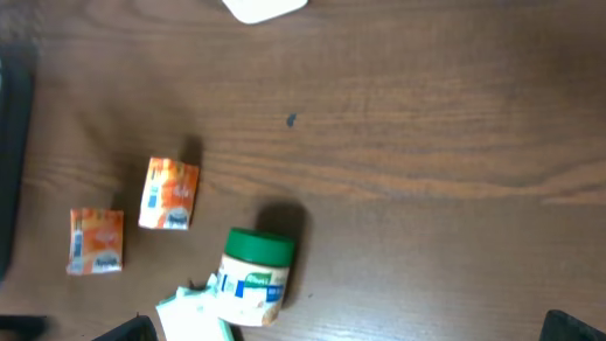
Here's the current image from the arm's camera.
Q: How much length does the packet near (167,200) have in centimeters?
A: Approximately 7.3 cm
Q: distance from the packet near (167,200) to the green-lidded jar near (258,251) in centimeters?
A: Approximately 13.1 cm
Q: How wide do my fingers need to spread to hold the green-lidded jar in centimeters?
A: Approximately 6.2 cm
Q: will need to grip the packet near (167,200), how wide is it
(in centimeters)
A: Approximately 5.1 cm
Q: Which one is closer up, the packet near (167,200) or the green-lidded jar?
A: The green-lidded jar
